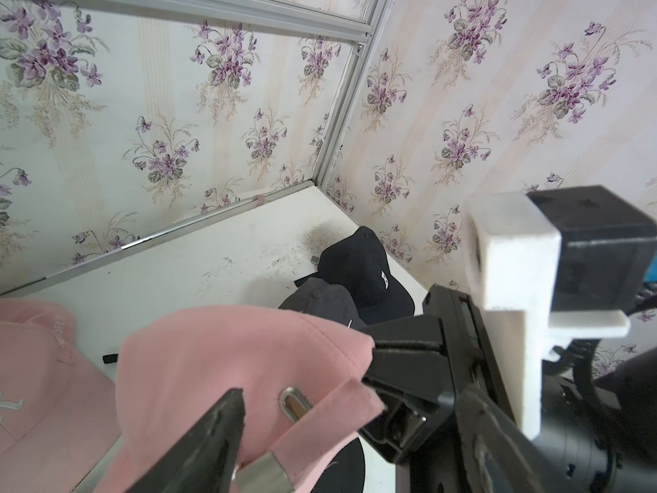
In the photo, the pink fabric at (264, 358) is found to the left of the gripper.
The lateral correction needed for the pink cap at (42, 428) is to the left.
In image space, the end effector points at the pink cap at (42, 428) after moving down.
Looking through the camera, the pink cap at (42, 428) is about 11.8 inches away.
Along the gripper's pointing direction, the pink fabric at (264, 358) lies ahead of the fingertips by 1.0 inches.
